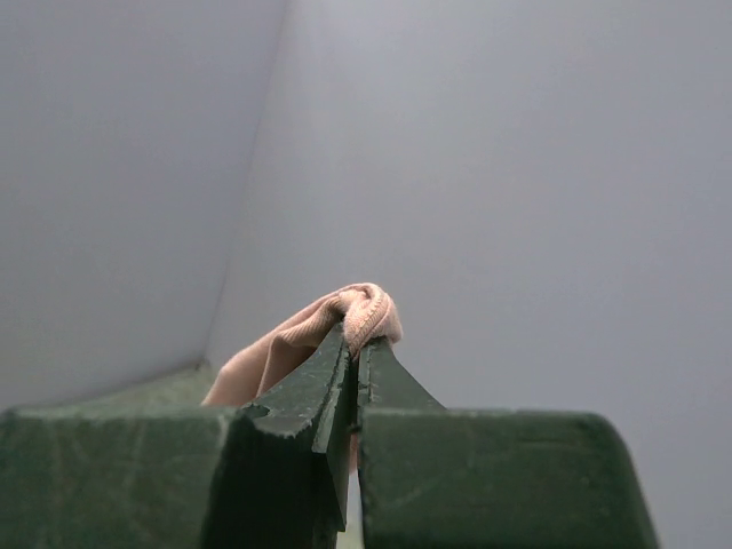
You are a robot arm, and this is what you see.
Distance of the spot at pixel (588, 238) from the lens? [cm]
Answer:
Measured from the camera, the spot at pixel (588, 238) is 56.1cm away.
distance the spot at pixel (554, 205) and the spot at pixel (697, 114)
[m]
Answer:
Measured in 3D, the distance from the spot at pixel (554, 205) to the spot at pixel (697, 114) is 0.175m.
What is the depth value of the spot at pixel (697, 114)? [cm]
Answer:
Along the camera's viewing axis, the spot at pixel (697, 114) is 48.4cm out.
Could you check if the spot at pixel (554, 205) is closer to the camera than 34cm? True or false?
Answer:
False.
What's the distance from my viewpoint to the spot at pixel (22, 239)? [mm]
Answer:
The camera sees the spot at pixel (22, 239) at a depth of 661mm.
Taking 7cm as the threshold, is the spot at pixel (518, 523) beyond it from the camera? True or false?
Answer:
False.
